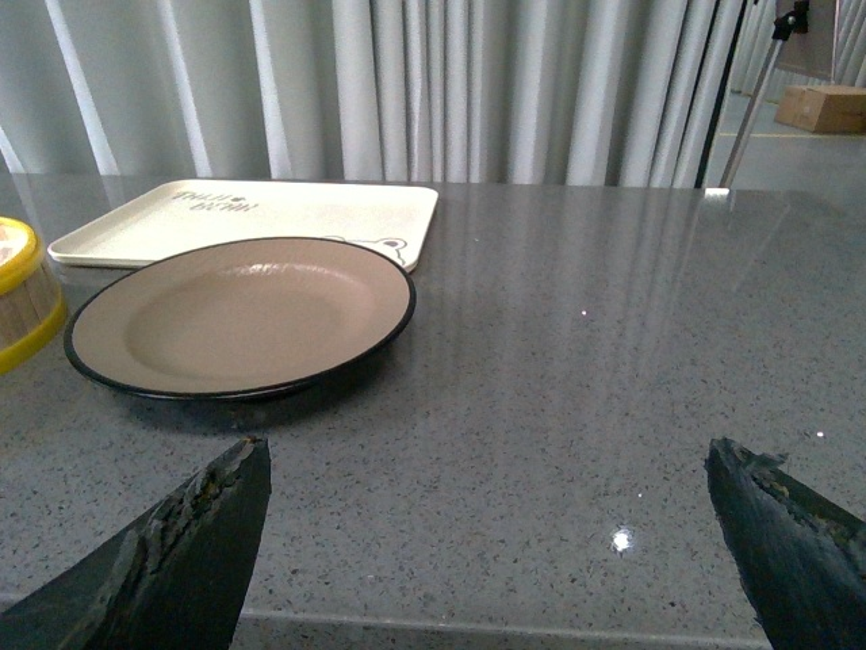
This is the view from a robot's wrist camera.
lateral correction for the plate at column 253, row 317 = left
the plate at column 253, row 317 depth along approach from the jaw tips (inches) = 11
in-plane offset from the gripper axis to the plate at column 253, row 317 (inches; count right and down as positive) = -6, 5
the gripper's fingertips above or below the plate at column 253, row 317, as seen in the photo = below
